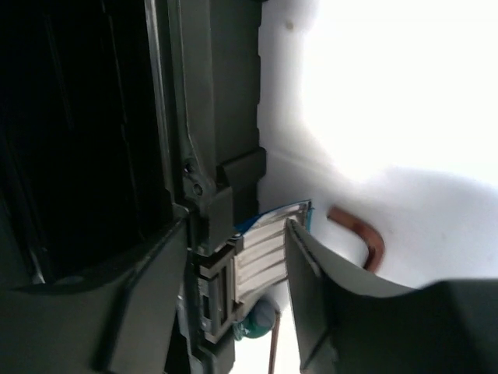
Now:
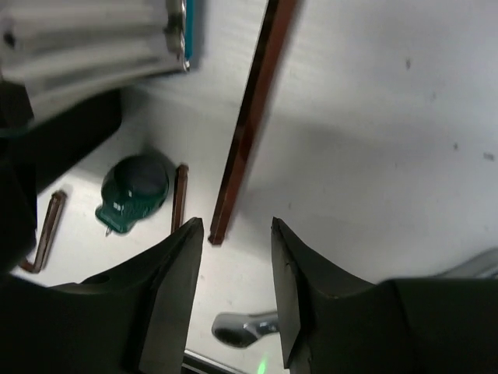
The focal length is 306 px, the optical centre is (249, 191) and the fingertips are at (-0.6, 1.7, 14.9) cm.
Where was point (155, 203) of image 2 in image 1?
[266, 331]
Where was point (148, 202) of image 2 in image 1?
[263, 329]
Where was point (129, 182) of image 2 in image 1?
[256, 320]
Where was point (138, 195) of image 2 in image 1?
[259, 326]
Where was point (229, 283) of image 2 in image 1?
out of view
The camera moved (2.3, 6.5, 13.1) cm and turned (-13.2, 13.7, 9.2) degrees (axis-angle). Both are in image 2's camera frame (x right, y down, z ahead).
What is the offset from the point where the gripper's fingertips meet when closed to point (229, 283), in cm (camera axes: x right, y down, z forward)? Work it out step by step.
Same point in image 1: out of view, so can't triangulate
Estimated depth: about 23.0 cm
Right of the camera = (x - centre x) * depth / focal length = (229 - 249) * 23.0 / 306 = -1.5 cm
Down from the camera = (y - centre y) * depth / focal length = (283 - 191) * 23.0 / 306 = 6.9 cm
From the fingertips = (right, down, depth) - fingertips = (-1.5, 6.9, 23.0) - (-0.6, 1.7, 14.9) = (-0.9, 5.2, 8.1) cm
If I closed now, would that point be between the fingertips? no
